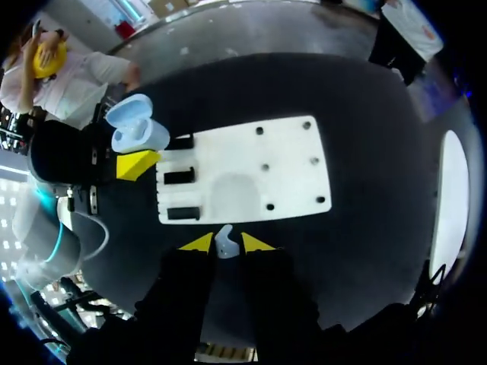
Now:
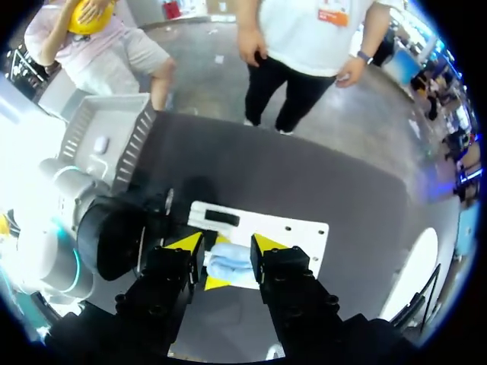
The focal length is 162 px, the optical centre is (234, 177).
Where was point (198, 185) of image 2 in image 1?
hidden
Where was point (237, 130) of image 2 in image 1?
[184, 73]
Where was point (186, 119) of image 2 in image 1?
[143, 87]
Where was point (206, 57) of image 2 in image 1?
[172, 54]
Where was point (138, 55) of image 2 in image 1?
[103, 72]
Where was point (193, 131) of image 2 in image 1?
[150, 93]
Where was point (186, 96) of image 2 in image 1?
hidden
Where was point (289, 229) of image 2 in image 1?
[261, 130]
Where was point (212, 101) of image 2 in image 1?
hidden
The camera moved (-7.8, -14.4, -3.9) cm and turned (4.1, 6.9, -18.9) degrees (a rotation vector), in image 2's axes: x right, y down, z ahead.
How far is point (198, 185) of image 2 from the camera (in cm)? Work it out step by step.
Same point in image 1: hidden, so can't triangulate
Estimated depth ≈ 32.6 cm
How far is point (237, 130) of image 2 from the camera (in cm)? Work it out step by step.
Same point in image 1: (184, 73)
Lens distortion: too large to triangulate
Estimated depth ≈ 35.3 cm
